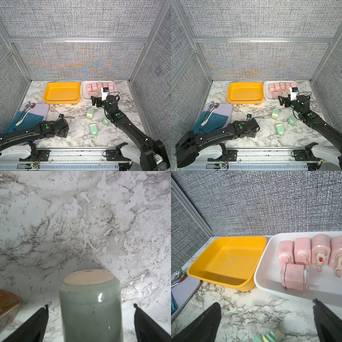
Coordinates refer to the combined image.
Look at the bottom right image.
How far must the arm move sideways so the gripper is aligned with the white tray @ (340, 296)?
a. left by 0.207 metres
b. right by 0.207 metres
b

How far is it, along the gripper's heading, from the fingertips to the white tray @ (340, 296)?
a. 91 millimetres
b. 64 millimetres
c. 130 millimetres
c

